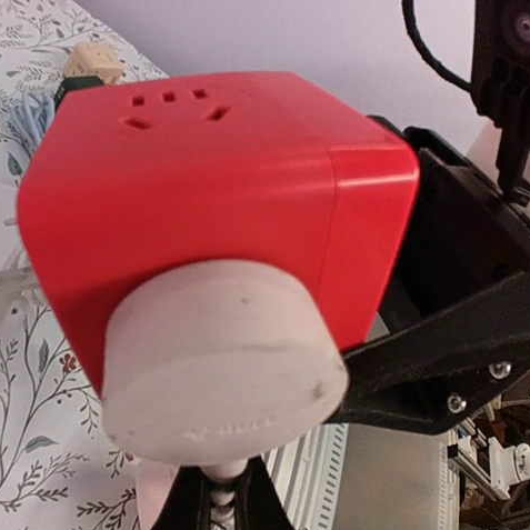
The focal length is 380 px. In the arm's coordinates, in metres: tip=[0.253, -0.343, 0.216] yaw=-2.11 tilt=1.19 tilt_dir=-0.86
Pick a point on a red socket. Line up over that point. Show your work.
Red socket: at (202, 189)
Going straight down, the gripper lands at: (37, 470)
Gap right in the picture: about -0.048 m (measured in the arm's xy plane; from this camera angle, the point appears right of the landing spot)
Gap up in the picture: about 0.021 m
Picture right, in the arm's axes = (cos(yaw), sin(yaw)) = (cos(-2.11), sin(-2.11)) = (-0.513, -0.858)
Picture up, in the arm's axes = (-sin(yaw), cos(yaw)) = (0.858, -0.513)
Move = gap right * picture right + gap up * picture up = -0.048 * (-0.513, -0.858) + 0.021 * (0.858, -0.513) = (0.043, 0.030) m
Target = tip + move = (0.253, -0.343) + (0.043, 0.030) = (0.296, -0.313) m
Length of the move = sqrt(0.043^2 + 0.030^2) = 0.052 m
Lined up before the move (within 0.02 m)? 0.052 >= 0.02, so no
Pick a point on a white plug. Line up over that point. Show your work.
White plug: at (218, 361)
Going straight down, the gripper lands at: (37, 470)
Gap right in the picture: about -0.039 m (measured in the arm's xy plane; from this camera angle, the point appears right of the landing spot)
Gap up in the picture: about 0.003 m
Picture right, in the arm's axes = (cos(yaw), sin(yaw)) = (cos(-2.11), sin(-2.11)) = (-0.513, -0.858)
Picture up, in the arm's axes = (-sin(yaw), cos(yaw)) = (0.858, -0.513)
Move = gap right * picture right + gap up * picture up = -0.039 * (-0.513, -0.858) + 0.003 * (0.858, -0.513) = (0.023, 0.032) m
Target = tip + move = (0.253, -0.343) + (0.023, 0.032) = (0.276, -0.311) m
Length of the move = sqrt(0.023^2 + 0.032^2) = 0.039 m
Lined up before the move (within 0.02 m)? 0.039 >= 0.02, so no
